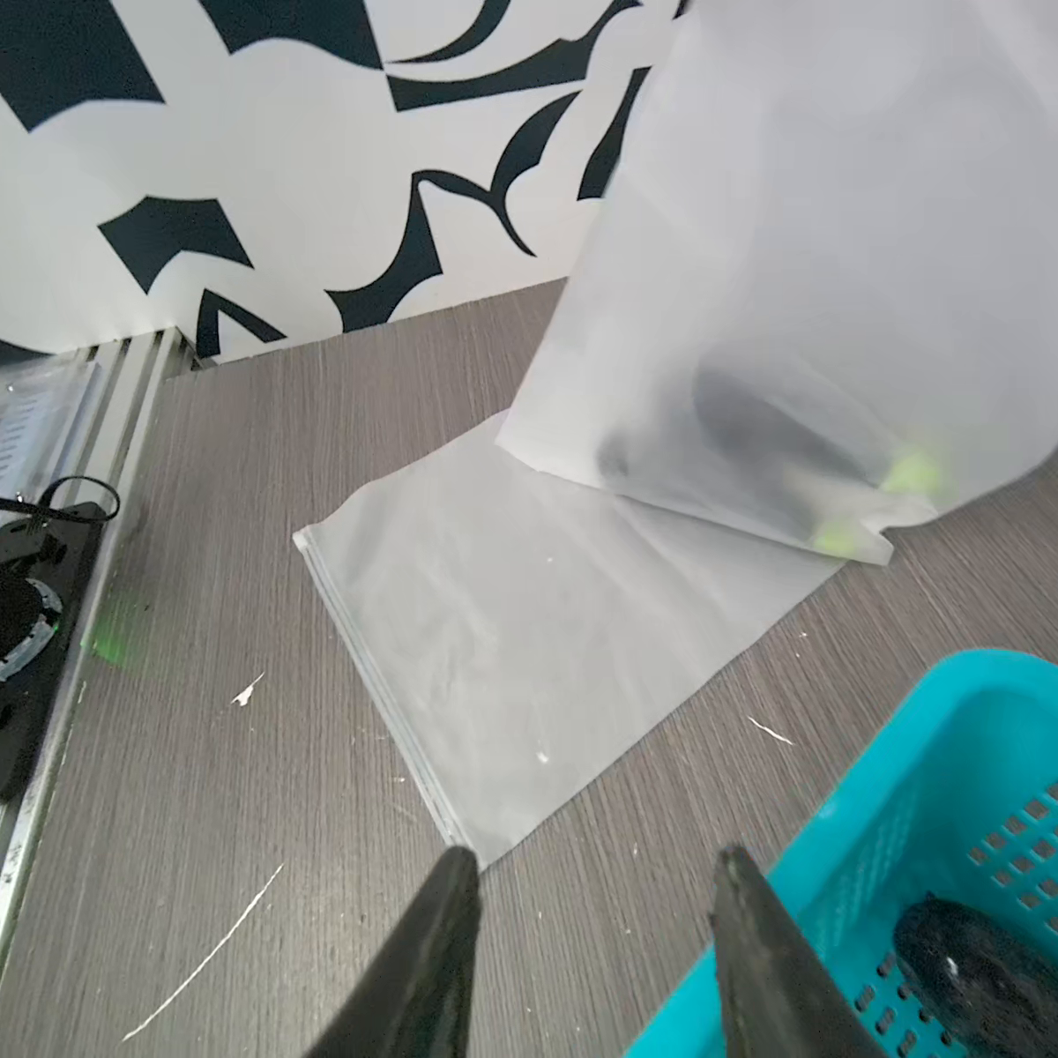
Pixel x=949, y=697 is 106 mm above the tabletop.
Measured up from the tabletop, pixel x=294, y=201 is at 78 mm.
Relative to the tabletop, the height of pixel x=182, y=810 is 0 mm.
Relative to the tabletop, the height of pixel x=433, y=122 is 111 mm.
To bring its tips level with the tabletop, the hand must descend 195 mm.
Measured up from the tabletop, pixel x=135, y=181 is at 117 mm.
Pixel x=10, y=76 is 190 mm above the tabletop.
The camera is 301 mm above the tabletop.
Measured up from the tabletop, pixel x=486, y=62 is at 142 mm.
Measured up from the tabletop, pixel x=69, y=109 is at 167 mm.
